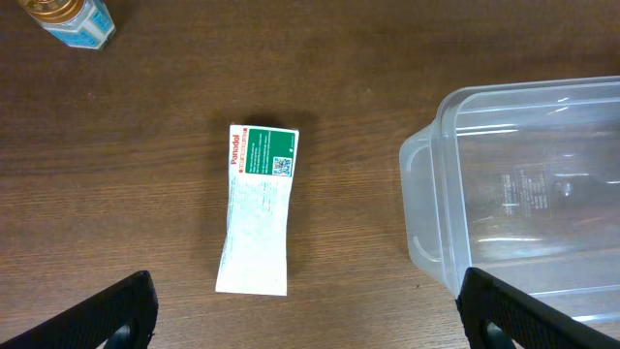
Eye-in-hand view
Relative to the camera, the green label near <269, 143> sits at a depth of 9.1 in.
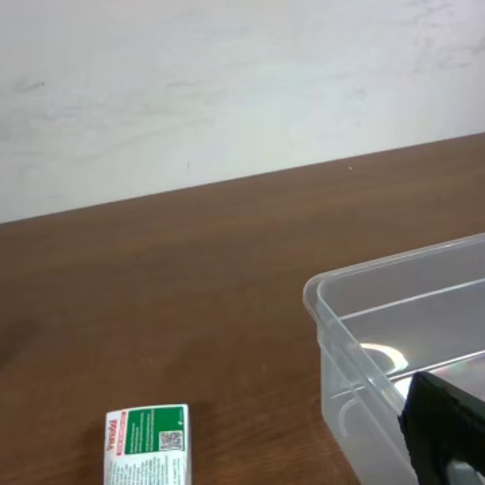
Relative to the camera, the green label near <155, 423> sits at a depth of 10.2 in.
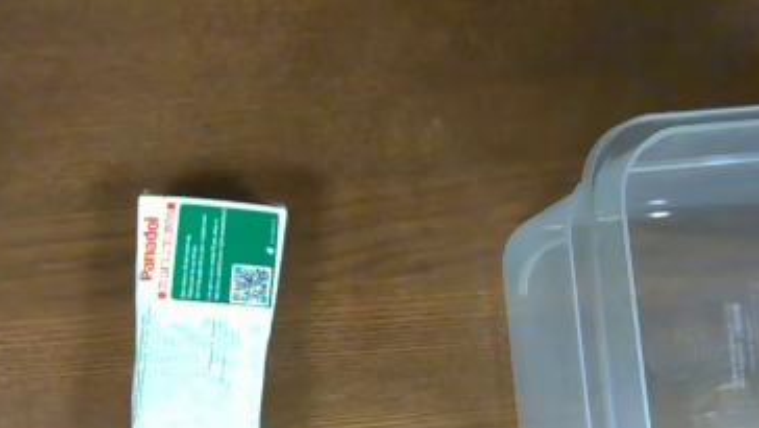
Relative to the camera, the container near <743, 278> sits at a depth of 10.8 in.
